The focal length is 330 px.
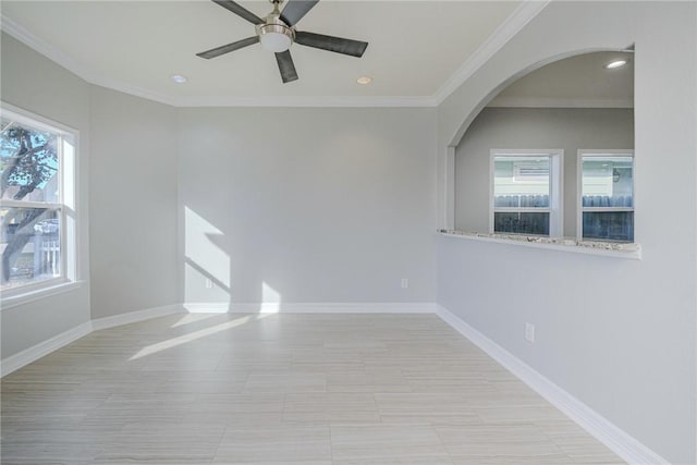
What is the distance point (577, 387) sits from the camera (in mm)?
2004

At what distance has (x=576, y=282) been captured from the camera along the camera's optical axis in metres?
2.01

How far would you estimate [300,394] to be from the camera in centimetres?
229

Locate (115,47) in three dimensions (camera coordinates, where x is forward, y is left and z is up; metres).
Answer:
(2.93, 2.05, 1.64)

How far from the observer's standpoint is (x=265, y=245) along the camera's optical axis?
4.27 meters

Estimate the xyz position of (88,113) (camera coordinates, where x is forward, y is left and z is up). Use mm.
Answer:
(3480, 2723, 1244)

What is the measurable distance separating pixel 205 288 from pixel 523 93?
4701mm

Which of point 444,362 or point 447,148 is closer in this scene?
point 444,362

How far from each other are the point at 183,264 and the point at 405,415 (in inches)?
134

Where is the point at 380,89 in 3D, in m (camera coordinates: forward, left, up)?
(3.88, -0.38, 1.67)

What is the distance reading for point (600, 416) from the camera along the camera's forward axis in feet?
6.03

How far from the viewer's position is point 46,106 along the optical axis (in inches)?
116

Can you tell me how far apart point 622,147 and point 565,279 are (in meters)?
3.50

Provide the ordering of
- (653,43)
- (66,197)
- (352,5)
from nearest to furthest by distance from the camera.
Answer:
(653,43), (352,5), (66,197)

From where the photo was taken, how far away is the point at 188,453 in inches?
67.4

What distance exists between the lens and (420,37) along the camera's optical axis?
2.75 metres

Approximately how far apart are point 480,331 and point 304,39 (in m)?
2.90

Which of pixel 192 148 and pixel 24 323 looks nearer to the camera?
pixel 24 323

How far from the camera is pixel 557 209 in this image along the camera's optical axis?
4.41 metres

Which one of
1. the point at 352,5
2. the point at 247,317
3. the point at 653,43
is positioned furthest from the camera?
the point at 247,317

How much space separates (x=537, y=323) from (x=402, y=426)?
1220 millimetres

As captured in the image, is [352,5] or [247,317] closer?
[352,5]

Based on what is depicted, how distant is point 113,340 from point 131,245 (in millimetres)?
1085
